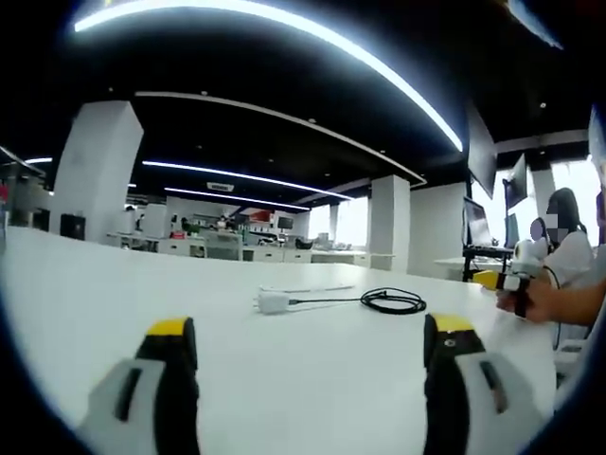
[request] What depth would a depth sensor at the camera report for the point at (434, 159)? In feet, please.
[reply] 11.8 feet
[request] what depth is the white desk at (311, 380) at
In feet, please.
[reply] 0.5 feet
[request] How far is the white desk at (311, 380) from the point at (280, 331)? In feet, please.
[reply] 0.4 feet
